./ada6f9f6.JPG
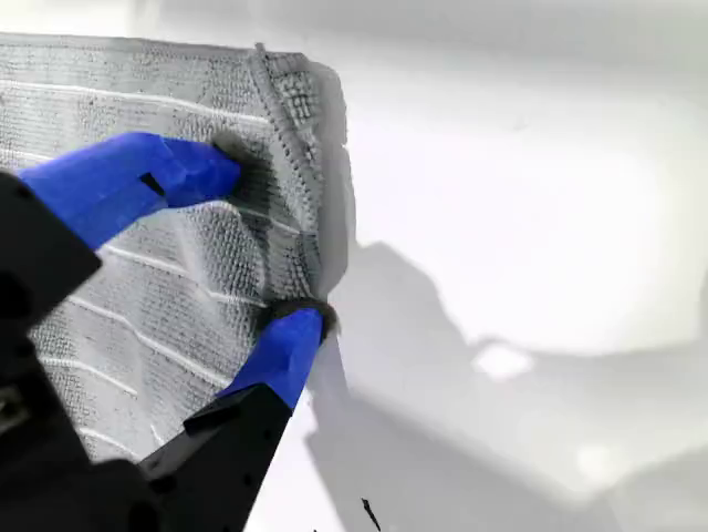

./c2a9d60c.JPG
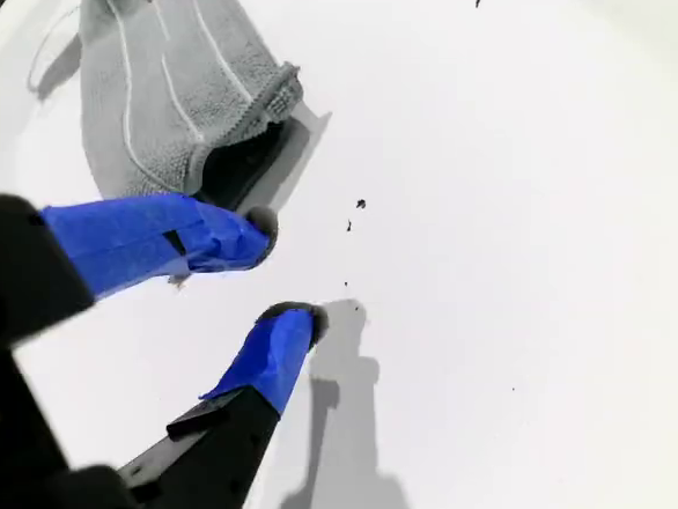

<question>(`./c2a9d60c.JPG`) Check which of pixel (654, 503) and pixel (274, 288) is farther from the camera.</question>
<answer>Pixel (274, 288).</answer>
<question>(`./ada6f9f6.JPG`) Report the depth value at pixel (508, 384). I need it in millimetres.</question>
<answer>129 mm.</answer>
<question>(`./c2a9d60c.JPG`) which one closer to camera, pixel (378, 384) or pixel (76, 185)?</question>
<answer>Pixel (378, 384).</answer>
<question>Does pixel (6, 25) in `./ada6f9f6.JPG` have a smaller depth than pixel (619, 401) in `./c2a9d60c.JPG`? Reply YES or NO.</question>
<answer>NO.</answer>
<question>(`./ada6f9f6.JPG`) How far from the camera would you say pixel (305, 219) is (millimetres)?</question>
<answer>142 mm.</answer>
